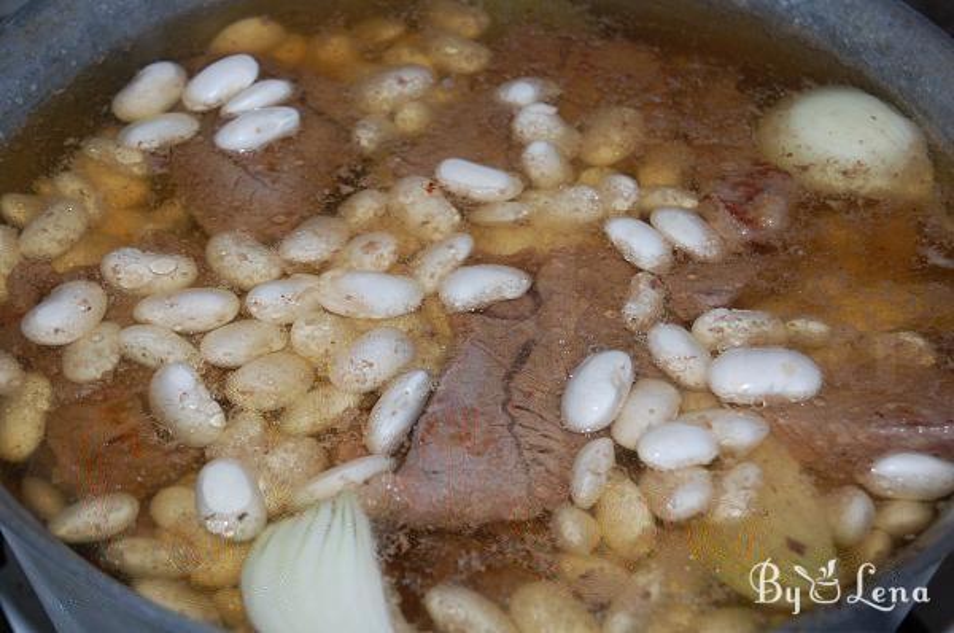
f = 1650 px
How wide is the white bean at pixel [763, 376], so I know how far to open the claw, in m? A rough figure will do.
0.01 m

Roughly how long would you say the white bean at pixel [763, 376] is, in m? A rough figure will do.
0.02 m

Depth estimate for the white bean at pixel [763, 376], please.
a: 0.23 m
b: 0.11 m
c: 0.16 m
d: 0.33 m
d

